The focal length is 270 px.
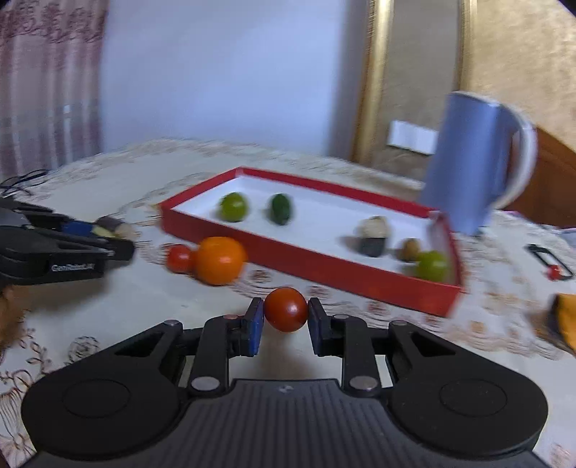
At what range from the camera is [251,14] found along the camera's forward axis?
77.2 centimetres

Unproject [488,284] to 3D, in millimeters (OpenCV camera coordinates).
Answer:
(243, 53, 253)

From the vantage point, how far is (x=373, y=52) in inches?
27.80

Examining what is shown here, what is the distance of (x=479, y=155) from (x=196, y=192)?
42.3 cm

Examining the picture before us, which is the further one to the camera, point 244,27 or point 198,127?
point 198,127

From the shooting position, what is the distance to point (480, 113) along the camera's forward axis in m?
0.30

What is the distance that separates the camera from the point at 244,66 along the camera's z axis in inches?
34.69

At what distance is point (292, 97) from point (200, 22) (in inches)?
21.09

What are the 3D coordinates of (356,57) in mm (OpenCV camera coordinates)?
(265, -685, 809)

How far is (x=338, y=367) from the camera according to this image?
0.16 metres

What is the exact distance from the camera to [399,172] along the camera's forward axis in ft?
2.96

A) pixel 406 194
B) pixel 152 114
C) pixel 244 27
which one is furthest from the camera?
pixel 152 114

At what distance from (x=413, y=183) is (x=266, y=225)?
472mm

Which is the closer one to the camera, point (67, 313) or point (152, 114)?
point (67, 313)

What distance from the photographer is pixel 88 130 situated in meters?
1.02

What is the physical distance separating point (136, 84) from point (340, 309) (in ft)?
4.24

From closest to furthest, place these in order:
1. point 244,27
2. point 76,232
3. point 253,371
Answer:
1. point 253,371
2. point 76,232
3. point 244,27

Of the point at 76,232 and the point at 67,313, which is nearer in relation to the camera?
the point at 67,313

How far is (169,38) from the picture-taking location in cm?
83.5

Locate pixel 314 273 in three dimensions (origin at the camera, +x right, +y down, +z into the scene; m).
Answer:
(0.025, 0.028, 0.231)

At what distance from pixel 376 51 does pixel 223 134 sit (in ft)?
2.21

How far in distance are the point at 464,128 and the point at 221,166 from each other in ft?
1.52

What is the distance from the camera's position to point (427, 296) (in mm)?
200
